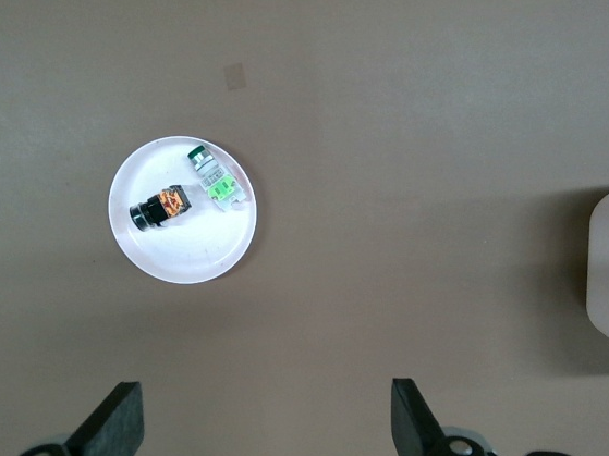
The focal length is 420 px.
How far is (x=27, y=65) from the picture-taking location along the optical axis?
0.510 m

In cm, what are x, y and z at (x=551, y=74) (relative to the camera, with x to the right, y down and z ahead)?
(30.3, -18.8, 51.9)

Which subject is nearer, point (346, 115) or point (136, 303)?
point (346, 115)

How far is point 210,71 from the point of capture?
51.6 centimetres

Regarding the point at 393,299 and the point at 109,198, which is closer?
the point at 109,198

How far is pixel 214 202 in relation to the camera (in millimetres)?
536

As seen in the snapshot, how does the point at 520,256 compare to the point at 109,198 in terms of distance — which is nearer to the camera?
the point at 109,198

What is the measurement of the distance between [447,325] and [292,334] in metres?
0.208

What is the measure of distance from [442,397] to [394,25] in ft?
1.613

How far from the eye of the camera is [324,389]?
1.899 feet

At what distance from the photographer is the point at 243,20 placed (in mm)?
506

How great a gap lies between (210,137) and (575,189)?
18.46 inches

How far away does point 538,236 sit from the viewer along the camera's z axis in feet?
1.807

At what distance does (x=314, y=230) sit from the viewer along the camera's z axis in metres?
0.546

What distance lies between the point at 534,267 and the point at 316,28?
0.413 meters

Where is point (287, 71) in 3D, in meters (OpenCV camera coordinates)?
(-0.021, -0.192, 0.516)

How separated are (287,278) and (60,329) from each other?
317mm

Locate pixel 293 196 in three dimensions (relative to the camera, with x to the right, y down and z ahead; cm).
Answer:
(-1.4, -4.0, 53.9)

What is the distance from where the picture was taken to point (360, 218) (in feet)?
1.784

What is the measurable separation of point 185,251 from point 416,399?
456 millimetres

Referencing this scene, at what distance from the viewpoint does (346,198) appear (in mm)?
540
